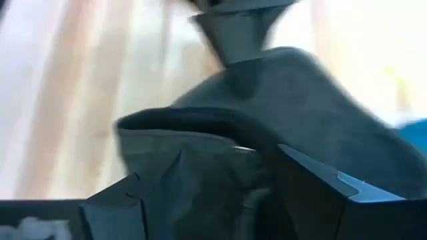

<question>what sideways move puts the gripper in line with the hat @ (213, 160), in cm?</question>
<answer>left: 1.0 centimetres</answer>
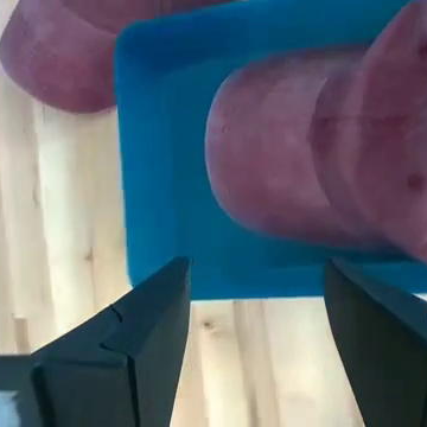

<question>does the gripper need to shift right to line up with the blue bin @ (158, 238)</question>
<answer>no</answer>
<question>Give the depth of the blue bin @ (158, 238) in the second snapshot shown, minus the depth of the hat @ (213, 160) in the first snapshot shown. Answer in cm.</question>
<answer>13.1 centimetres</answer>
